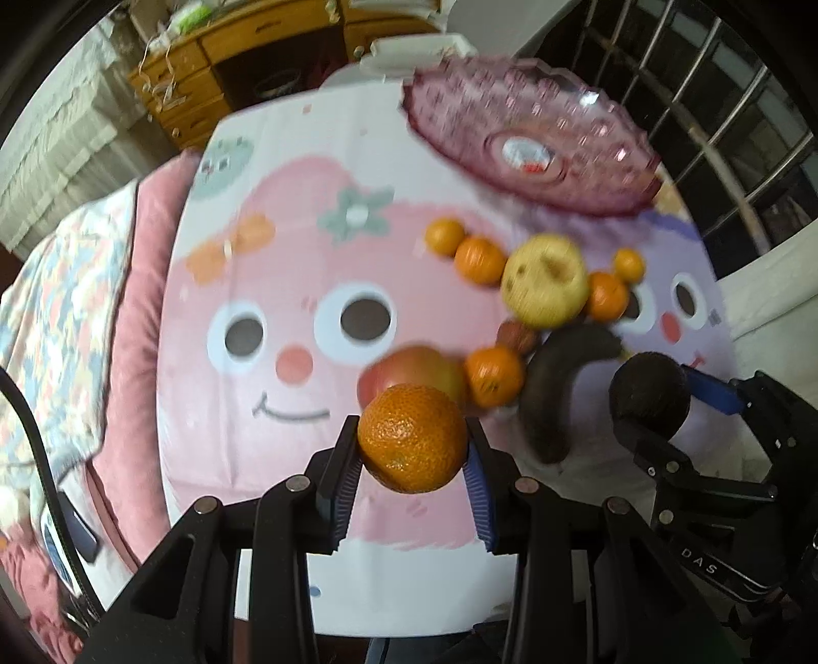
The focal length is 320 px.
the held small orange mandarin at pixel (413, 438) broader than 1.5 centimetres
Yep
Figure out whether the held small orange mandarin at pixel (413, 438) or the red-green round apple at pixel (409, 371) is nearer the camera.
The held small orange mandarin
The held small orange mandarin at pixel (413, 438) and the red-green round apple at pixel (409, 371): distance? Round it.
0.09 metres
